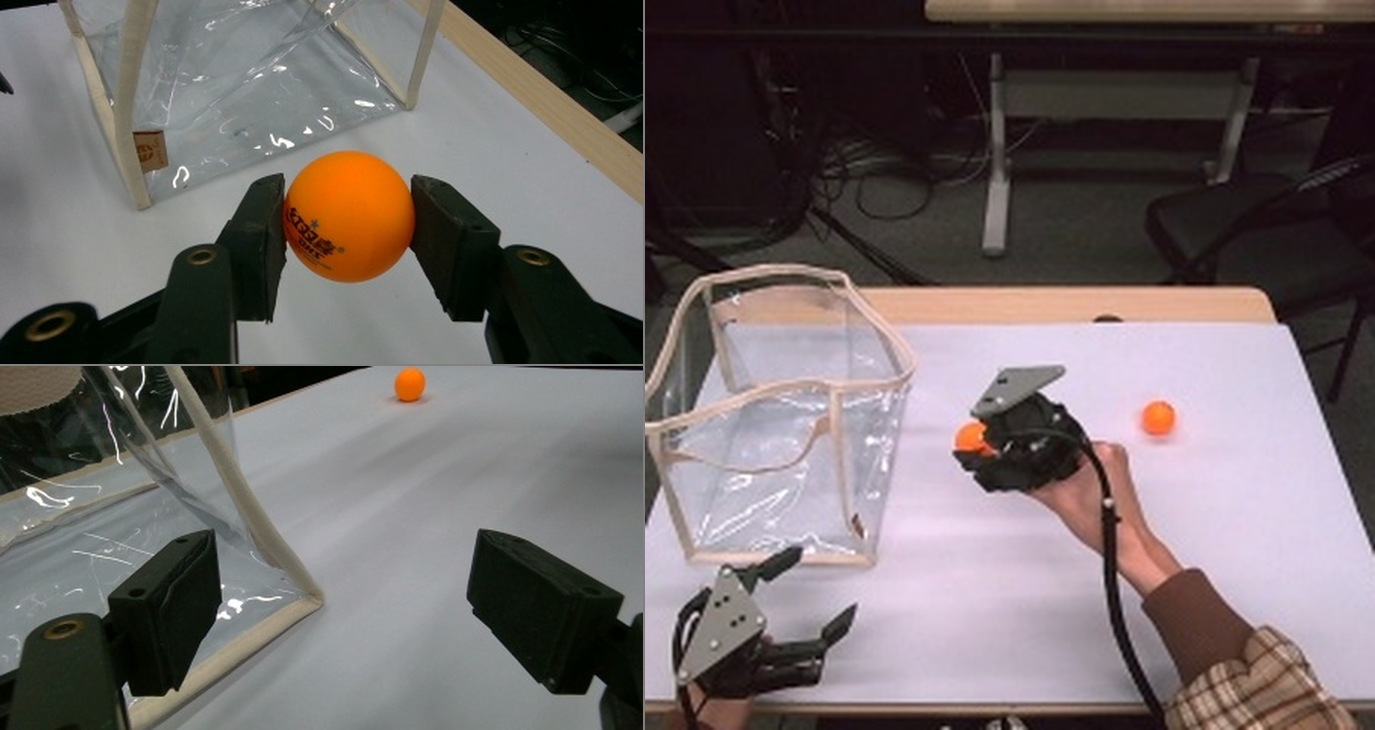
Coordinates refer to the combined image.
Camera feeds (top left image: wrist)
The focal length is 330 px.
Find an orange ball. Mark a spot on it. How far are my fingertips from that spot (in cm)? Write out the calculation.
Where the fingertips would meet: pixel (346, 206), depth ≈ 11.2 cm
Orange ball: pixel (349, 217), depth ≈ 7.3 cm
Forward = object depth - fingertip depth = 7.3 - 11.2 = -3.9 cm
Right of the fingertips ≈ -0.2 cm
Down from the fingertips ≈ 0.0 cm
Total distance = √(forward² + right² + down²) = √((-3.9)² + (-0.2)² + 0.0²) = 3.9 cm
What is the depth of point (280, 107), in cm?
29.6
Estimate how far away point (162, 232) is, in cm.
22.3
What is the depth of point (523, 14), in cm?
151.3
